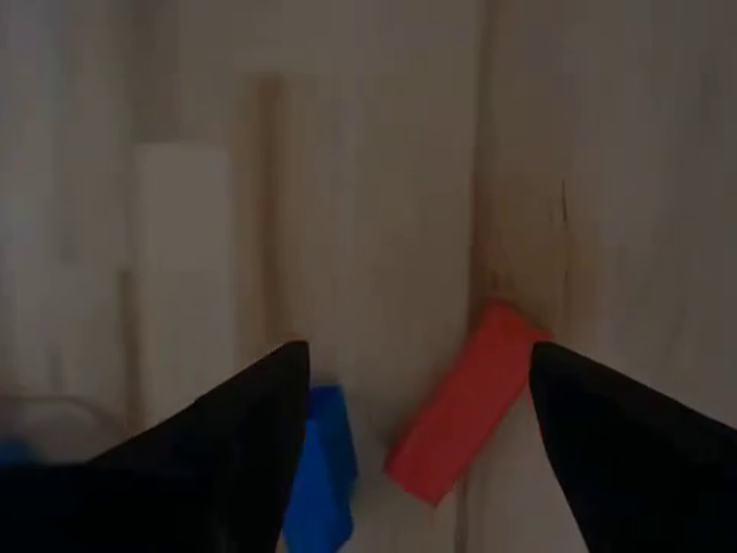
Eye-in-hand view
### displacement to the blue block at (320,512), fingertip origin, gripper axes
The move is 3.2 cm left, 8.0 cm down and 3.9 cm forward.

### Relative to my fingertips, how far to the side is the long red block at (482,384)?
About 2.4 cm right.

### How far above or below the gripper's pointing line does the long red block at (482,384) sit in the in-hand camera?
3.6 cm down in the wrist view.

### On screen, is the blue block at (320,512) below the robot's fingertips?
Yes.

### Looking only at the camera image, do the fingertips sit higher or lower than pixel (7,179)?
The fingertips are lower in the camera image.

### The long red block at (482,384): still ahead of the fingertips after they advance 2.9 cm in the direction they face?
yes

